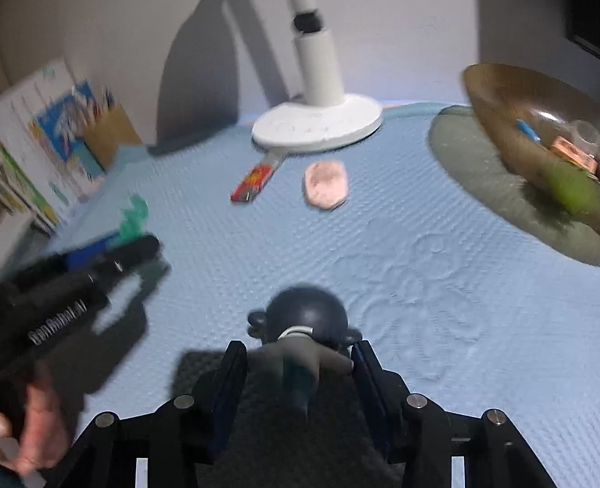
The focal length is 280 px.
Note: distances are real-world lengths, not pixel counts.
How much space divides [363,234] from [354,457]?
139mm

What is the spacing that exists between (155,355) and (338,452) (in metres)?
0.132

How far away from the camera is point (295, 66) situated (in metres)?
0.357

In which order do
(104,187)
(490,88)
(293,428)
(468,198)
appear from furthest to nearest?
(104,187)
(490,88)
(468,198)
(293,428)

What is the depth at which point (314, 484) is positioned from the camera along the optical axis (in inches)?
3.62

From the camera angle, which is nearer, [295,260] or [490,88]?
[295,260]

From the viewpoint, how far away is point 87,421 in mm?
128

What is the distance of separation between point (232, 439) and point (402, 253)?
14.9cm

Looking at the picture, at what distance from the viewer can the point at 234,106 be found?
42.1 cm

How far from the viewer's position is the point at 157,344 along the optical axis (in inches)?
6.44

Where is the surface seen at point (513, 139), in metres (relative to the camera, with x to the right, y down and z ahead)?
(0.150, -0.079, 0.143)

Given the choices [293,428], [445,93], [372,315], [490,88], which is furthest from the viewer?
[445,93]

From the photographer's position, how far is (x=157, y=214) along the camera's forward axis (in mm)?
273

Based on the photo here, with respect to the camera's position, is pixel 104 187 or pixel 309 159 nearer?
pixel 309 159

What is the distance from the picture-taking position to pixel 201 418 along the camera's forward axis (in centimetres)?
6.5

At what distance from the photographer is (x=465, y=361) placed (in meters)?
0.115

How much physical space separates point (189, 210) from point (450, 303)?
0.783ft

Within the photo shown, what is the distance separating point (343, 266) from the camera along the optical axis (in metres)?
0.174

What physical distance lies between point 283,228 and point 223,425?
0.508ft

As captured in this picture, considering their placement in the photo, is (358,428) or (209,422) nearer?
(209,422)

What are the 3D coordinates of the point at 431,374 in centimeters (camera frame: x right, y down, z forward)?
(6.7, 6.3, 11.6)

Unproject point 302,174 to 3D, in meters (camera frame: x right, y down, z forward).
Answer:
(0.003, -0.065, 0.254)

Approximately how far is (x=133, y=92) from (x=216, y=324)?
491 mm
